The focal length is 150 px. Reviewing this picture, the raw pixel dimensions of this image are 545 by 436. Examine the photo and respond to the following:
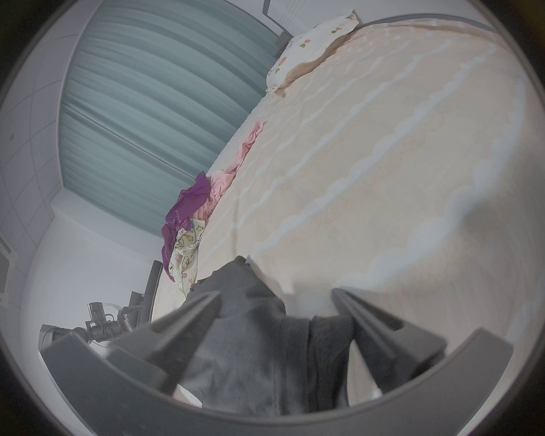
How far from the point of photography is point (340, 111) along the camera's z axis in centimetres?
16.2

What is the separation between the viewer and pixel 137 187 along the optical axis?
1.57m

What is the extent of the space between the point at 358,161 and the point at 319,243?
8.1cm

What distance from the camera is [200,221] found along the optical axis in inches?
16.52

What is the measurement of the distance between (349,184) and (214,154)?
1682 mm

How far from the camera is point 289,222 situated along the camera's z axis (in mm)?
154

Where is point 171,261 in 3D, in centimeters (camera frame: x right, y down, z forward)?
(-28.8, 12.2, 36.2)

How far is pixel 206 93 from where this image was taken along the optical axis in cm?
102.1

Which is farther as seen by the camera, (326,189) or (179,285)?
(179,285)

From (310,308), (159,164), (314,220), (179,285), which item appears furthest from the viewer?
(159,164)

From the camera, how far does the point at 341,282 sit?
0.09m

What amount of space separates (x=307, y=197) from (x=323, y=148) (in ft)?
0.22

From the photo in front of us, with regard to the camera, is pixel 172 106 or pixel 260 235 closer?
pixel 260 235

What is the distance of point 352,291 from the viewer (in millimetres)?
82

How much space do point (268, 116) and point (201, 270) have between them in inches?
19.61

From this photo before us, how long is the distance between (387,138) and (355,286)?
12.4 centimetres

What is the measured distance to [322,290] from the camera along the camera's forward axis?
98mm

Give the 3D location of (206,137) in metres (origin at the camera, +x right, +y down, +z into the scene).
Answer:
(-0.678, -0.841, 1.335)

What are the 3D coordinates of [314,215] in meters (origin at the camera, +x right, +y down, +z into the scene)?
(0.039, -0.003, 0.133)

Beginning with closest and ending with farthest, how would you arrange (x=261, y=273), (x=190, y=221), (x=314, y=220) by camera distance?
(x=314, y=220), (x=261, y=273), (x=190, y=221)

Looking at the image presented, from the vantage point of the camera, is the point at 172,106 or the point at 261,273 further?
the point at 172,106

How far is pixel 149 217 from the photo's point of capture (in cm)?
198.8

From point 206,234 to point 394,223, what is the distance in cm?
40.4
